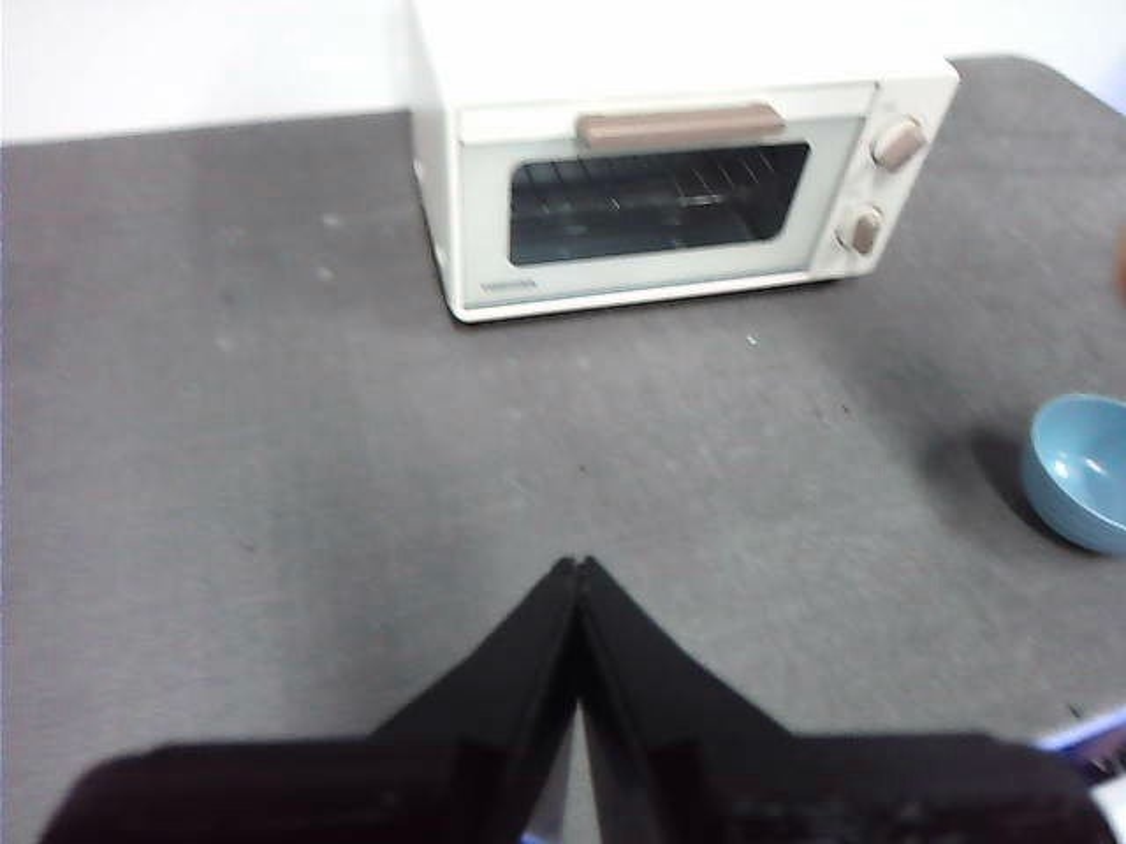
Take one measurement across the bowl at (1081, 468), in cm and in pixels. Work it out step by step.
True size ≈ 10.7 cm
Edges: (1073, 394), (1073, 544)
Apparent size = 544 - 394 = 150 px
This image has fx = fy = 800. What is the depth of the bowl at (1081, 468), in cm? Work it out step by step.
Depth = focal length * true size / apparent size = 800 * 10.7 / 150 = 57.1 cm
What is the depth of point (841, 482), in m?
0.56
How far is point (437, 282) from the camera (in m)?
0.67
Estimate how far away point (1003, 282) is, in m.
0.73
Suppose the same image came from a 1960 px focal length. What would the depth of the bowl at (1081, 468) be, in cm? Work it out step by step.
Depth = focal length * true size / apparent size = 1960 * 10.7 / 150 = 139.8 cm
